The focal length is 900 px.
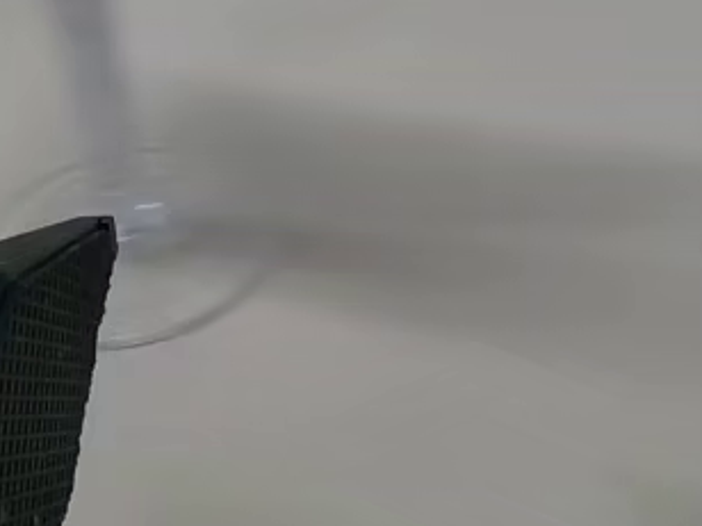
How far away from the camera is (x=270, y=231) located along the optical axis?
0.751 feet

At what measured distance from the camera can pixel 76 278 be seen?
90mm

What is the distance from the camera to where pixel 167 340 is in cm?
20.2

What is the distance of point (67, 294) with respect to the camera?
8.7cm

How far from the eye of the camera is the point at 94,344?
97mm

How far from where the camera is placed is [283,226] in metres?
0.23

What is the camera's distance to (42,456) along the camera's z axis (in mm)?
80
